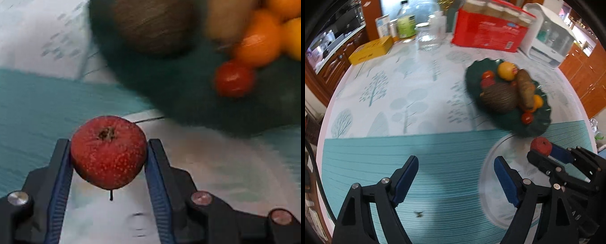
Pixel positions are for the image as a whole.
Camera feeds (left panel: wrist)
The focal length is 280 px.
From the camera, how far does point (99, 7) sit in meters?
0.213

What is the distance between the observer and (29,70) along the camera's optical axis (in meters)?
0.222

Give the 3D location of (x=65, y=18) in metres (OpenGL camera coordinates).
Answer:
(-0.082, 0.100, -0.242)

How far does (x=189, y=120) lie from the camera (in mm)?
176

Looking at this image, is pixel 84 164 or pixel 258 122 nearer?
pixel 84 164

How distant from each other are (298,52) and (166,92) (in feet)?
0.379

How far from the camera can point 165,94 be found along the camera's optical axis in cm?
19.1

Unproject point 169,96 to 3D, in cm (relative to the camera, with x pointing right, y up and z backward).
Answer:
(1.3, 1.8, -19.2)

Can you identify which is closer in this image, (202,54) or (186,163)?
(186,163)

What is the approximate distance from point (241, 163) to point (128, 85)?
9.8 cm

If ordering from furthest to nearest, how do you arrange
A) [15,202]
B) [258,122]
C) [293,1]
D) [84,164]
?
1. [293,1]
2. [258,122]
3. [84,164]
4. [15,202]

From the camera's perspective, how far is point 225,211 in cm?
7.6

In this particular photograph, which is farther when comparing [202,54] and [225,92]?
[202,54]

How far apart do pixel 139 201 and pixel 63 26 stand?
0.568ft

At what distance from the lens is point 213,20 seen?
0.159 m

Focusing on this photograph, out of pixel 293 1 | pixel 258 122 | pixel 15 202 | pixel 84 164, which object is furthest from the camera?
pixel 293 1

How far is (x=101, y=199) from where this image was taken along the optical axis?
0.598ft

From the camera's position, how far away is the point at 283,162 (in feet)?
0.611

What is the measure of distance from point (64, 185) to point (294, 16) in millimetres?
222

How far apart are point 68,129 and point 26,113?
4.1 cm

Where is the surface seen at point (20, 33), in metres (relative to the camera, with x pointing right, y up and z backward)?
(-0.128, 0.086, -0.238)

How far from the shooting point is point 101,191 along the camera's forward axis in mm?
184
